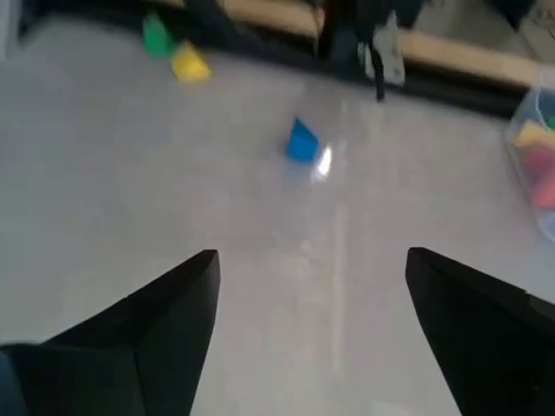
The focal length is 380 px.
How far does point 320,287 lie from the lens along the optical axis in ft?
0.963

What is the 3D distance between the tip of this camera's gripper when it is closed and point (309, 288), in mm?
188

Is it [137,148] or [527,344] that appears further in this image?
[137,148]

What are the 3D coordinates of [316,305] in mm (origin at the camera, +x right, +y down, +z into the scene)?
(29, 74, 283)

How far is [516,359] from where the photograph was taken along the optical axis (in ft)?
0.214

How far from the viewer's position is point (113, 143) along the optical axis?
1.152 feet

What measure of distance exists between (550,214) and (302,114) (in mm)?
274

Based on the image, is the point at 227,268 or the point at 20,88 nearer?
the point at 227,268

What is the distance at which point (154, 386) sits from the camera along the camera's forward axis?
65 millimetres

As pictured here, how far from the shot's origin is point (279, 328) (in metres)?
0.268

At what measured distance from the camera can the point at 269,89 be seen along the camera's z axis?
1.447ft

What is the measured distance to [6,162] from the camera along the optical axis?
1.046 ft

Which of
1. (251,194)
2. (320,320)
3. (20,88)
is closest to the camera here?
(320,320)

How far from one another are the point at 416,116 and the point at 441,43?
20.7cm

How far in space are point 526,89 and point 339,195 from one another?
350 millimetres

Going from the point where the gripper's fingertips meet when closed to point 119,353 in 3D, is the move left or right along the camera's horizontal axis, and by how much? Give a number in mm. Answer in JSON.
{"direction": "left", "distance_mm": 33}

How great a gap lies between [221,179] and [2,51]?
0.290 m

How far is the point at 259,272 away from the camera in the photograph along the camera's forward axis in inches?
11.55

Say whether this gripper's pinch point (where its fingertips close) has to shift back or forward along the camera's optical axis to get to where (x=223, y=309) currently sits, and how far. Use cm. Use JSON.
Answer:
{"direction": "forward", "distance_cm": 16.1}

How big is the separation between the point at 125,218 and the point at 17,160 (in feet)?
0.379

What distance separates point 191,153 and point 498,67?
48.1cm

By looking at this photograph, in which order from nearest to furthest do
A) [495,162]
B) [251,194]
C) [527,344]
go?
[527,344] → [251,194] → [495,162]

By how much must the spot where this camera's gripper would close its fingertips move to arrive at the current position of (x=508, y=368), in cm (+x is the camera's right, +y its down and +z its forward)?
(3.1, 1.0, -4.2)

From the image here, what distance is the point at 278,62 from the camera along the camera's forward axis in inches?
18.58

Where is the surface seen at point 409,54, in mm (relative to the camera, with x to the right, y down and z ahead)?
(188, -218, 532)

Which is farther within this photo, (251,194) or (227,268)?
(251,194)

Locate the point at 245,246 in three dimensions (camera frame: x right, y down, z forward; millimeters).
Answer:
(-26, 31, 305)
